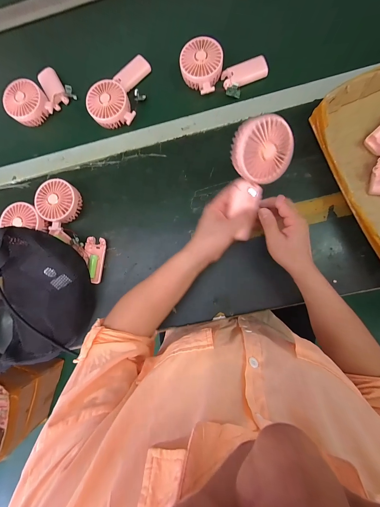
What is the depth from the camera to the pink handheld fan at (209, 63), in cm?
44.9
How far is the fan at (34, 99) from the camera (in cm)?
48.8
